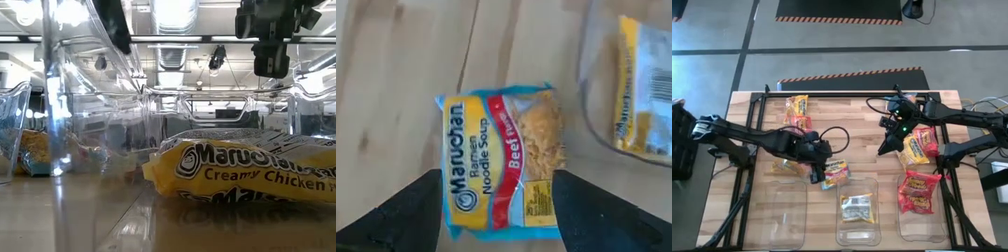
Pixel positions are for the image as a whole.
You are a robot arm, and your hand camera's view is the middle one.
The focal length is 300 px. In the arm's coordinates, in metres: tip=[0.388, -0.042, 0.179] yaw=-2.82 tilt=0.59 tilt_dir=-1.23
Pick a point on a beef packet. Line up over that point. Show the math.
Beef packet: pixel (502, 161)
Where the gripper would land: (485, 195)
Offset right in the picture ≈ 0.015 m
Offset up in the picture ≈ 0.028 m
Picture right, in the arm's axes = (cos(yaw), sin(yaw)) = (cos(-2.82), sin(-2.82)) = (-0.949, -0.316)
Picture up, in the arm's axes = (-sin(yaw), cos(yaw)) = (0.316, -0.949)
Move = offset right × picture right + offset up × picture up = 0.015 × (-0.949, -0.316) + 0.028 × (0.316, -0.949) = (-0.005, -0.031) m
Target = tip + move = (0.388, -0.042) + (-0.005, -0.031) = (0.383, -0.073) m
Distance to move = √((-0.005)² + (-0.031)²) = 0.031 m
Lined up to begin with (within 0.02 m)? 0.031 ≥ 0.02, so no
